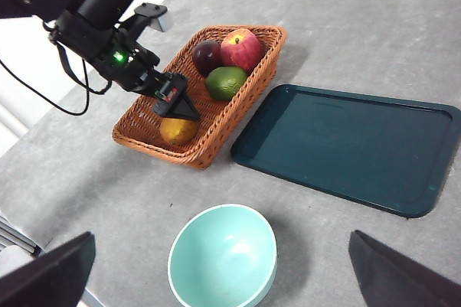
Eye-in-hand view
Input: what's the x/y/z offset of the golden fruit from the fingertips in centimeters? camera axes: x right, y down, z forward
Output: -6.8, -7.5, 40.9
